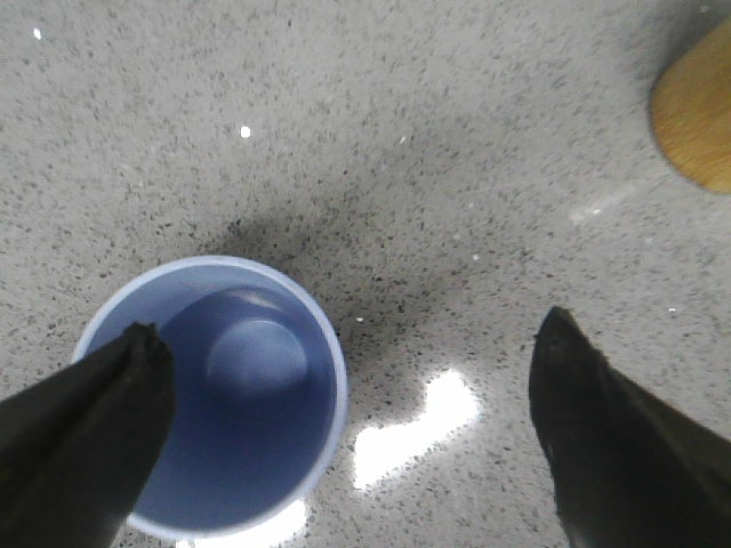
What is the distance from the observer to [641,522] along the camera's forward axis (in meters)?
0.073

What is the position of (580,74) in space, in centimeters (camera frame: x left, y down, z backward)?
(-11.5, -9.3, -30.3)

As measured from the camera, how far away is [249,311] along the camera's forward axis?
0.264m

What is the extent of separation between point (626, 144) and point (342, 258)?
161 millimetres

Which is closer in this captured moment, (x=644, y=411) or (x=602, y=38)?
(x=644, y=411)

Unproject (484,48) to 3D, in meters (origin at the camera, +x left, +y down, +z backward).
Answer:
(-0.064, -0.108, -0.302)

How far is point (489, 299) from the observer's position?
0.277 m

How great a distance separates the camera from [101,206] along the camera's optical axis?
275mm

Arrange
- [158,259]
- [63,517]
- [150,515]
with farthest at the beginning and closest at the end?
[158,259], [150,515], [63,517]

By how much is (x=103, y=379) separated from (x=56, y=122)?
0.246m

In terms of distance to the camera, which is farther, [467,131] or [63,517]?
[467,131]

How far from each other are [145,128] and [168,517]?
19.4cm

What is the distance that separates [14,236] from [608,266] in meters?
0.291

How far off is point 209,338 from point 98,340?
99mm

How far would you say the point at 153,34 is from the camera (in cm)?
29.3

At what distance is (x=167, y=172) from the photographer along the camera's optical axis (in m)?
0.280

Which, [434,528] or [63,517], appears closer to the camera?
[63,517]

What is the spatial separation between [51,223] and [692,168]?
1.037ft

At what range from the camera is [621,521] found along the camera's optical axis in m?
0.077

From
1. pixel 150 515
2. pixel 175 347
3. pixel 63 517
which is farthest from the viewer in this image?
pixel 175 347

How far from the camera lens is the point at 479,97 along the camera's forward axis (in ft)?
0.974

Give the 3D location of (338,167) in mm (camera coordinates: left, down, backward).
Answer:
(14, -41, -285)

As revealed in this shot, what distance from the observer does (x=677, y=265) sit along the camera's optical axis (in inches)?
11.26
